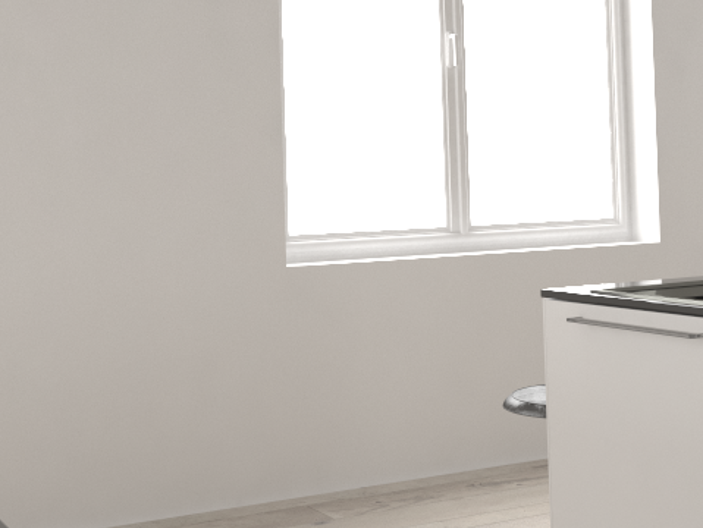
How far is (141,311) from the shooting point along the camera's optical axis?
446cm

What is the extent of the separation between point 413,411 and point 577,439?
2.24 meters

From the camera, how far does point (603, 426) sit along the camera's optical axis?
2686 mm

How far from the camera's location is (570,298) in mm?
2754

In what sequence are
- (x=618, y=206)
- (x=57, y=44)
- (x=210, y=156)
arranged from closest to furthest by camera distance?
1. (x=57, y=44)
2. (x=210, y=156)
3. (x=618, y=206)

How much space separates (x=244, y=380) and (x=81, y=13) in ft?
4.60

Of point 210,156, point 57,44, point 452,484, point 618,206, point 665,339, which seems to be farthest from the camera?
point 618,206

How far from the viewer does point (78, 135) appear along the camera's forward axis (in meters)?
4.33

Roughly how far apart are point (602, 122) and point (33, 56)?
257 cm

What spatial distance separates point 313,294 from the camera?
477 centimetres

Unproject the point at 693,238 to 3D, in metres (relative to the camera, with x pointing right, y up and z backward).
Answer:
(1.47, 0.11, -5.61)

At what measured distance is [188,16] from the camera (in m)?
4.49

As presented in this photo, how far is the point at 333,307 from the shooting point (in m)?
4.81

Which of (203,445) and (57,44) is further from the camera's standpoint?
(203,445)

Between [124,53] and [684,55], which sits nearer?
[124,53]

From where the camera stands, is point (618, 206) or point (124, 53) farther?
point (618, 206)

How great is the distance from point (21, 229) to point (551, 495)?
2146mm

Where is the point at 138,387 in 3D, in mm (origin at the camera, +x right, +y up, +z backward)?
(-725, -419, -4473)

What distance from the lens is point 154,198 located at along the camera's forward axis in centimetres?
447

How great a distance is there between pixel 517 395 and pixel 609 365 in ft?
2.30

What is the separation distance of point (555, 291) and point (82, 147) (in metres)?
2.09

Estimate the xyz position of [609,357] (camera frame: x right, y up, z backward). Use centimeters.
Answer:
(52, -19, -265)

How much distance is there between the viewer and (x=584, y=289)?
2807mm
